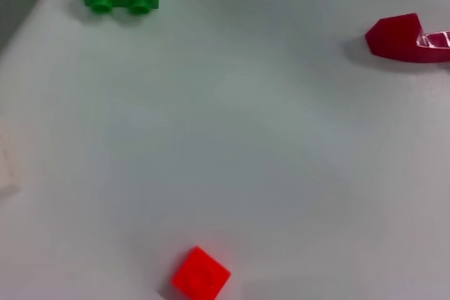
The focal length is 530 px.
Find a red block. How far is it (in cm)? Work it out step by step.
Position in the image: (395, 38)
Endpoints: (407, 14), (407, 62)
Span in pixels = 62 − 14 = 48 px
Actual span ≈ 2.0 cm
Depth = focal length × actual span ÷ span in pixels = 530 × 2.0 ÷ 48 = 22.1 cm
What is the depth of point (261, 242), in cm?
20.0
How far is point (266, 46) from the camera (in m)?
0.224
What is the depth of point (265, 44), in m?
0.224
